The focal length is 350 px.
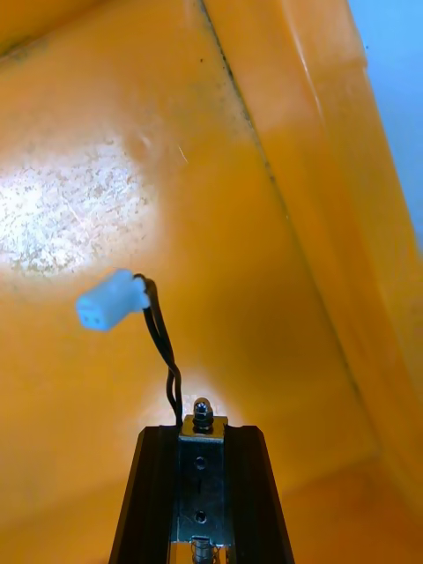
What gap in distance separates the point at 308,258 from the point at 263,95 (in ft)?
0.256

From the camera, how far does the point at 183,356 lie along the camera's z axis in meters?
0.184

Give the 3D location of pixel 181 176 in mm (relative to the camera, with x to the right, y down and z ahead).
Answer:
(-10, -45, 161)

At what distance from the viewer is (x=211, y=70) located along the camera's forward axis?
0.150m

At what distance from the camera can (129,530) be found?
0.067 m

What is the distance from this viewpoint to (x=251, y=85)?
0.449ft

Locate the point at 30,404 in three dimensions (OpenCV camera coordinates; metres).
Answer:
(-0.095, 0.072, 0.190)

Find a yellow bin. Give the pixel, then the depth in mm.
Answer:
(291, 132), 121 mm

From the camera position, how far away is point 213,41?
14.8cm

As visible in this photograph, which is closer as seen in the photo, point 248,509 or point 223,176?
point 248,509

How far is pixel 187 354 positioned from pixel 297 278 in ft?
0.229

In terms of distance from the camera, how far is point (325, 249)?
143 millimetres

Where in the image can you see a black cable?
[161,340]

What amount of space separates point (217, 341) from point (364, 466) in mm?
117

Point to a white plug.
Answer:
(110, 300)

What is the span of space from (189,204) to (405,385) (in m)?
0.115

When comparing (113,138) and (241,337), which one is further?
(241,337)

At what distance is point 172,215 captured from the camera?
0.166 metres

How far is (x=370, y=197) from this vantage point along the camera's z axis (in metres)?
0.100
